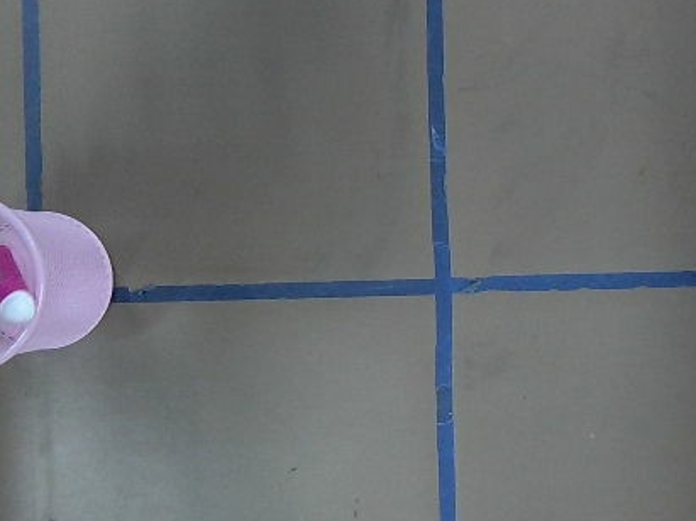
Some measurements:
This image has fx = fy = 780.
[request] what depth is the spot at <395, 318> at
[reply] approximately 48.0 centimetres
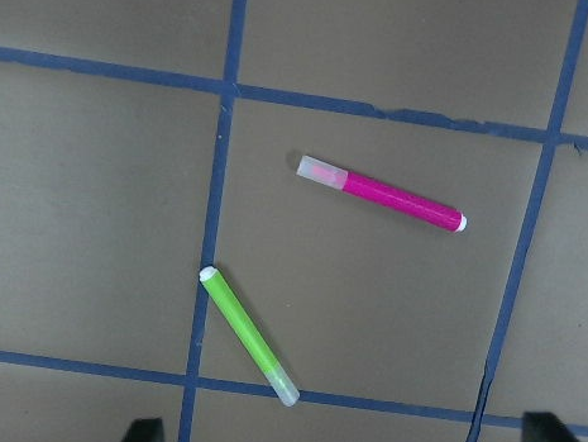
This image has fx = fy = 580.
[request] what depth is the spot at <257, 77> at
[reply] approximately 41.7 centimetres
